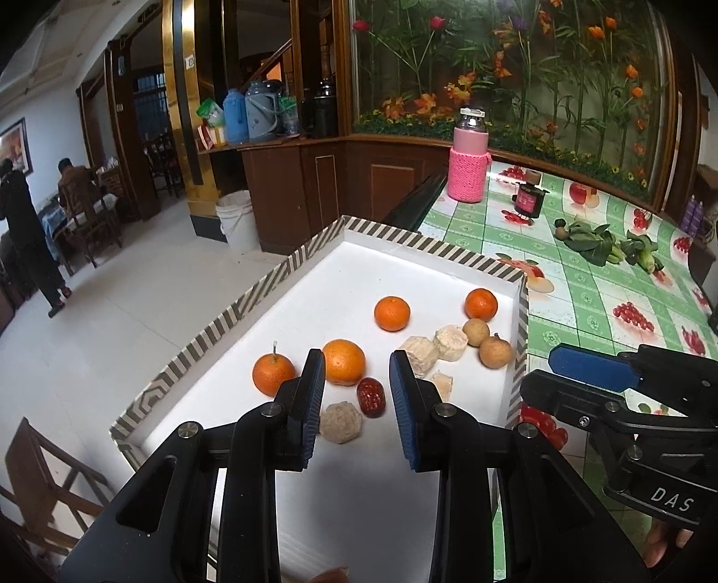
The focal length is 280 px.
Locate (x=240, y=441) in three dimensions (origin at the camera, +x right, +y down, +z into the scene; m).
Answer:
(-0.031, 0.040, 0.063)

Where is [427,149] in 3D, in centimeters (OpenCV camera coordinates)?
(34.3, -68.7, 116.2)

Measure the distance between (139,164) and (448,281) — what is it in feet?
12.25

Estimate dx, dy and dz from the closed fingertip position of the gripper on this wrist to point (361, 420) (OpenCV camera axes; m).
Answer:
(0.003, 0.045, 0.030)

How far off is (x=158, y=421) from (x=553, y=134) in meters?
1.61

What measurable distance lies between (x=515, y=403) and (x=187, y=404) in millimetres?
237

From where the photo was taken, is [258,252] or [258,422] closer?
[258,422]

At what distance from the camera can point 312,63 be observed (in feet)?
3.67

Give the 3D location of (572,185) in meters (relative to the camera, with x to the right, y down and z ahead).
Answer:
(0.525, -0.260, 0.479)

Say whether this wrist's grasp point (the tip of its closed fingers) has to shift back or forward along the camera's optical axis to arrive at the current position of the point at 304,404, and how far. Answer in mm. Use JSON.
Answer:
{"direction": "back", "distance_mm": 49}

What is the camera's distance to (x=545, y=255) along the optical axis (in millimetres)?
351

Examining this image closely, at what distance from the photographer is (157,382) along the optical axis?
148 mm

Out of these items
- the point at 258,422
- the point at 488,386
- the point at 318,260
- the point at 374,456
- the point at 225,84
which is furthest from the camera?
the point at 225,84

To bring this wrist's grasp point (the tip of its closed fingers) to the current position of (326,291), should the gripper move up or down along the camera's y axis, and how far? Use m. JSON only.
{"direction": "up", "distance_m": 0.036}

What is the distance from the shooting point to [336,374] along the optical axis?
179mm

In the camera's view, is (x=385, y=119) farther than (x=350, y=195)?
No

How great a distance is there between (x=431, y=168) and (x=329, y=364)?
50.90 inches

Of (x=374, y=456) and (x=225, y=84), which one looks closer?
(x=374, y=456)

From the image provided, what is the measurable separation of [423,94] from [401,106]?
134 mm

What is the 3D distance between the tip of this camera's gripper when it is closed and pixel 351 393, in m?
0.07

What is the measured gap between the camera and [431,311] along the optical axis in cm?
25.7

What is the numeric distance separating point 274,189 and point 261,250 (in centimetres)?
50.5

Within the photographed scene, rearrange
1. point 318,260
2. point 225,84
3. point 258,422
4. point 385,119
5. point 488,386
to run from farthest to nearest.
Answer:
point 225,84 → point 385,119 → point 318,260 → point 488,386 → point 258,422

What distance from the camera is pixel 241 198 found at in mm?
1699

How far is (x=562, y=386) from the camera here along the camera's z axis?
0.09m

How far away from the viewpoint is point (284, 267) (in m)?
0.25

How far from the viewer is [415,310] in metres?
0.26
